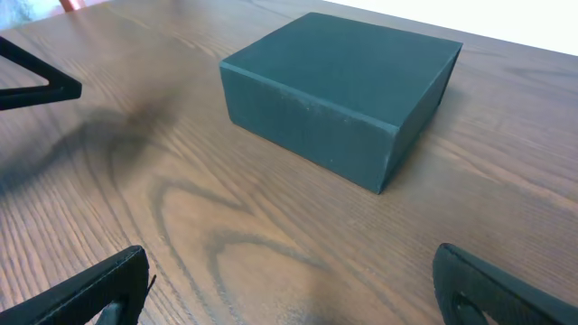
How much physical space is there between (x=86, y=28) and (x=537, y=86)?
0.85 meters

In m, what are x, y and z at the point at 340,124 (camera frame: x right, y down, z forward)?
(0.048, -0.033, 0.258)

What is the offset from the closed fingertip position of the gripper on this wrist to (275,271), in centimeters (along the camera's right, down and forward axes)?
(-0.9, 5.3, 13.9)

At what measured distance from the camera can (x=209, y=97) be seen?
41.7 centimetres

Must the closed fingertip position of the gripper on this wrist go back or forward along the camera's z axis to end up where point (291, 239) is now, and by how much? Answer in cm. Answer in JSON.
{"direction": "forward", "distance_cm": 15.9}

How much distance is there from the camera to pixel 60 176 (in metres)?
0.32

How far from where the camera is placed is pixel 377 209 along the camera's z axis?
271 millimetres

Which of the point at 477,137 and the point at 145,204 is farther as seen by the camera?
the point at 477,137

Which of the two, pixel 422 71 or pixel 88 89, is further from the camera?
pixel 88 89

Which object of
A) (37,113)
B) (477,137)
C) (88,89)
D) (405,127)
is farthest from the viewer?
(88,89)

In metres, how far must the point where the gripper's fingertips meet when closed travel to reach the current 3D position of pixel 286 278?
0.15

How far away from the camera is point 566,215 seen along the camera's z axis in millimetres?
258

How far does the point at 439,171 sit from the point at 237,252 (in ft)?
0.71

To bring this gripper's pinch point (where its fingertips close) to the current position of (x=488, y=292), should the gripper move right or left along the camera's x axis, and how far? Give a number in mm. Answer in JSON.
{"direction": "right", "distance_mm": 49}

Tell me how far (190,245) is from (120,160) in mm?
152

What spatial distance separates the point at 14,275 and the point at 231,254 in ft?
0.59

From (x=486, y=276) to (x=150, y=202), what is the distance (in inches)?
11.23

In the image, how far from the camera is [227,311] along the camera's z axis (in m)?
0.21

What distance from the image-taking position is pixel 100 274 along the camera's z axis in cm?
7.4

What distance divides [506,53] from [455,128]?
0.791ft

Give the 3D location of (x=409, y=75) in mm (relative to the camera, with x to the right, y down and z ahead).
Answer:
(117, -82, 277)

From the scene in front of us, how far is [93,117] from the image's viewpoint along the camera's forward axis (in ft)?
1.30

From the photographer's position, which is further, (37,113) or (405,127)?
(37,113)

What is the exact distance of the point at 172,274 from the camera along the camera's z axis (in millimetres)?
236

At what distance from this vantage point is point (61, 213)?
0.933 ft

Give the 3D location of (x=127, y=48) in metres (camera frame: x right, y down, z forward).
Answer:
(-0.301, -0.215, 0.552)

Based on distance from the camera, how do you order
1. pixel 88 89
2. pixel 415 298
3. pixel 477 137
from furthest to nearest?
pixel 88 89
pixel 477 137
pixel 415 298
